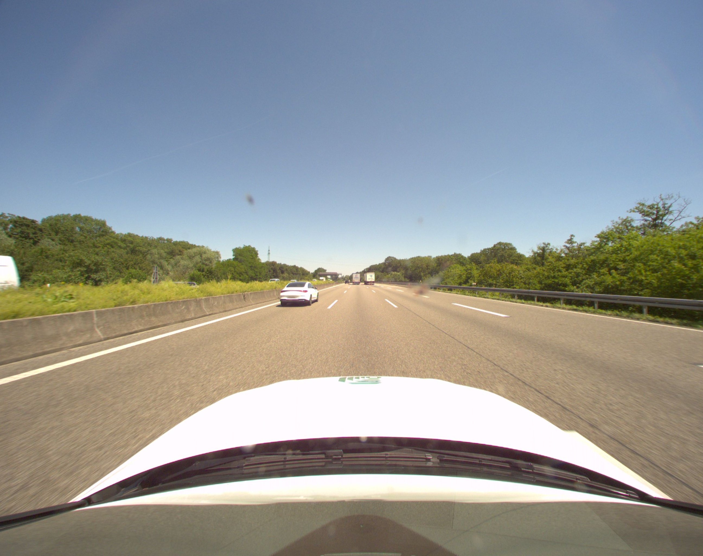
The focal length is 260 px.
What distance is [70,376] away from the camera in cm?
429

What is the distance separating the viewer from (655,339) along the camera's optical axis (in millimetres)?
6307

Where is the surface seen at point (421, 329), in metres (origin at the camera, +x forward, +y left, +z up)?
(7.96, -1.98, -1.58)

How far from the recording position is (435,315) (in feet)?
35.8

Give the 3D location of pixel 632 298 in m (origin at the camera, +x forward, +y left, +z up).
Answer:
(10.01, -10.52, -0.82)

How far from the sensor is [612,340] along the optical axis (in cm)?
628

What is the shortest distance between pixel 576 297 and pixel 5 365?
18907 millimetres

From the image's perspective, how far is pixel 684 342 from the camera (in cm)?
600

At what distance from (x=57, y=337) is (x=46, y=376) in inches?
98.4

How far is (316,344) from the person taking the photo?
6.36 metres

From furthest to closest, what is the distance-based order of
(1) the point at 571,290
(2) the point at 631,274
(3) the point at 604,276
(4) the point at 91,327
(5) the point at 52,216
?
(5) the point at 52,216 → (1) the point at 571,290 → (3) the point at 604,276 → (2) the point at 631,274 → (4) the point at 91,327

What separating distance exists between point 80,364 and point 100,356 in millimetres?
625

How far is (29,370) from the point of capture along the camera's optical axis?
465 cm

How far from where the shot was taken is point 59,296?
692cm

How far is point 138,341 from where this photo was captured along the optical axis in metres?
6.81

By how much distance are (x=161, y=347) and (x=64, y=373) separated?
67.8 inches

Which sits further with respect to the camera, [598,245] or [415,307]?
[598,245]

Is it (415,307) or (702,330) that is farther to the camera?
(415,307)

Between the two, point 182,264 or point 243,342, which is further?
point 182,264

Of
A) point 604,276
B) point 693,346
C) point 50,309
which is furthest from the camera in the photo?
point 604,276

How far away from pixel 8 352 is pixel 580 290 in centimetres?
2078

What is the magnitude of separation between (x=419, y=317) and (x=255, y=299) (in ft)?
39.5

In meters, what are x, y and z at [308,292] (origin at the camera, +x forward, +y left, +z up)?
(15.56, 2.81, -0.93)
